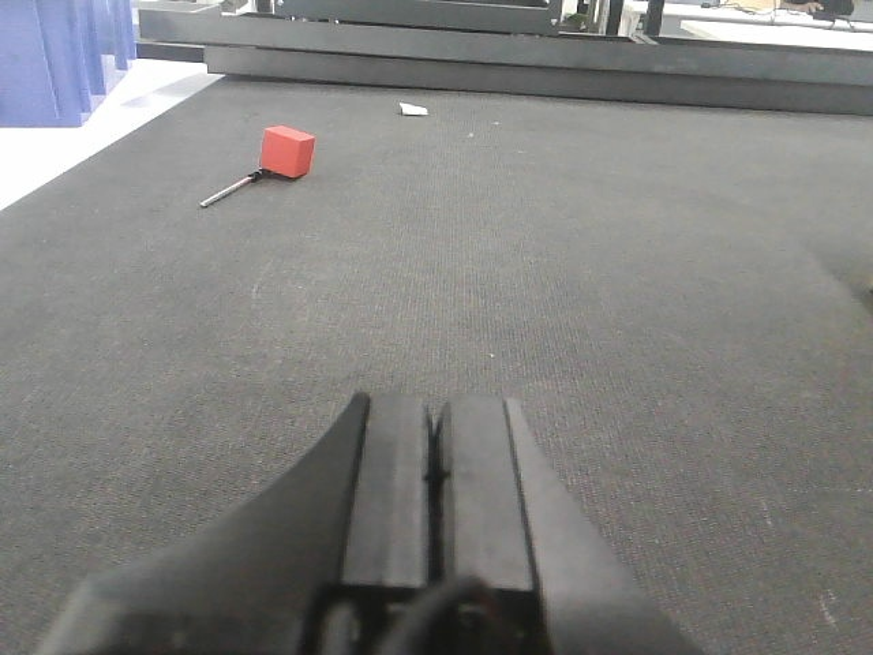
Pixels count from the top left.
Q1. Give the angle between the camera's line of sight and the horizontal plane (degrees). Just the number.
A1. 30

